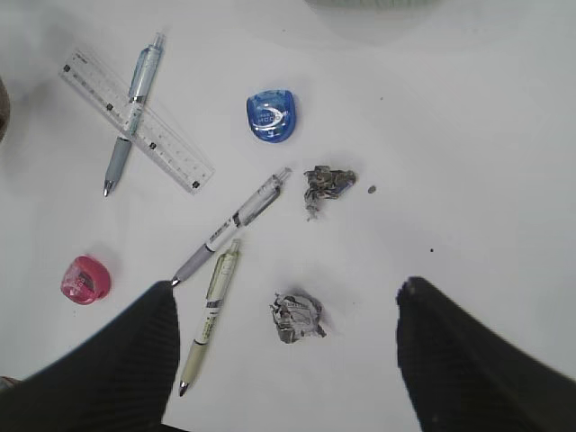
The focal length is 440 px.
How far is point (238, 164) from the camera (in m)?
0.371
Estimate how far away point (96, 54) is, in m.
0.398
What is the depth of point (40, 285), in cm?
43.2
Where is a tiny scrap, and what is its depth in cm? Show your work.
Location: (327, 184)
Endpoints: (308, 171), (333, 198)
Size in the image = sqrt((333 - 308)^2 + (198 - 171)^2) = 37 px
Real size ≈ 2.9 cm
Distance from the camera = focal length * real size / size in the image = 440 * 2.9 / 37 = 34.5 cm
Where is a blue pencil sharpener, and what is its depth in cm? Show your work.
Location: (271, 108)
Endpoints: (271, 90), (271, 141)
Size in the image = 141 - 90 = 51 px
Real size ≈ 4.0 cm
Distance from the camera = focal length * real size / size in the image = 440 * 4.0 / 51 = 34.5 cm
